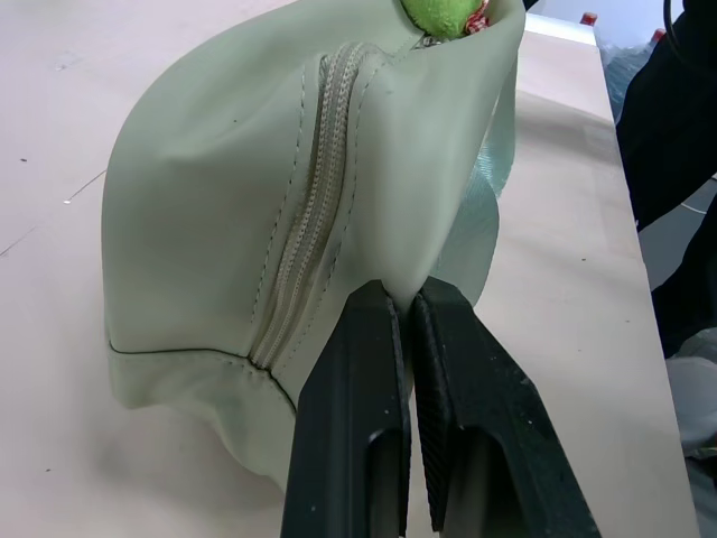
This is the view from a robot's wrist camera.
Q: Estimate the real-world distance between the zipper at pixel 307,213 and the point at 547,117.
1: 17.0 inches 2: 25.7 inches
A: 1: 17.0 inches
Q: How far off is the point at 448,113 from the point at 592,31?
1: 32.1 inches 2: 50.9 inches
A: 1: 32.1 inches
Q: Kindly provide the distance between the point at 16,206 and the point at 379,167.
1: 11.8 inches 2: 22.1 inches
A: 1: 11.8 inches
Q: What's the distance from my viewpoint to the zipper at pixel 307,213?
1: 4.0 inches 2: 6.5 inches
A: 1: 4.0 inches
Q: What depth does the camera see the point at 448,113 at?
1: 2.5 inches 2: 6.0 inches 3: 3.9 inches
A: 3: 3.9 inches
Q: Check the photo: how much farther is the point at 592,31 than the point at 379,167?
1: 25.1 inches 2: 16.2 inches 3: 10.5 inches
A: 1: 25.1 inches
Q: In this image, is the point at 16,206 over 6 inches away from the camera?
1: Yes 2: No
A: 1: Yes
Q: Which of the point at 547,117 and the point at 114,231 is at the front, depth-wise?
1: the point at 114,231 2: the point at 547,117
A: 1: the point at 114,231
